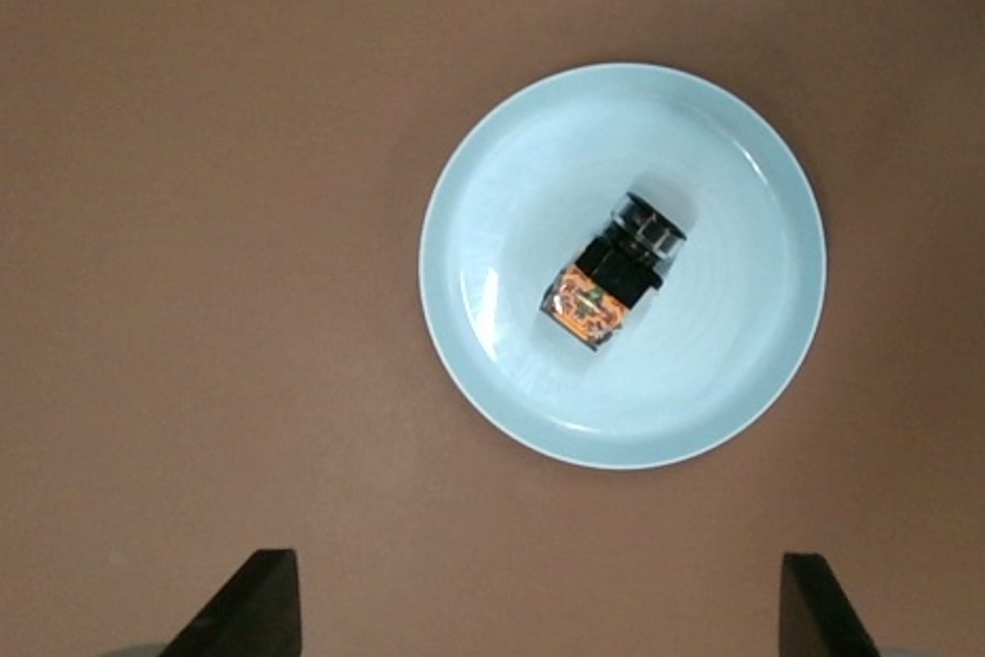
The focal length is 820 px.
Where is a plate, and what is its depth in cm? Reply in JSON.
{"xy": [715, 343], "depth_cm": 39.3}
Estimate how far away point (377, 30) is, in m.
0.381
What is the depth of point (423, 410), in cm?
40.1
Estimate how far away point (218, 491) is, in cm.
40.4
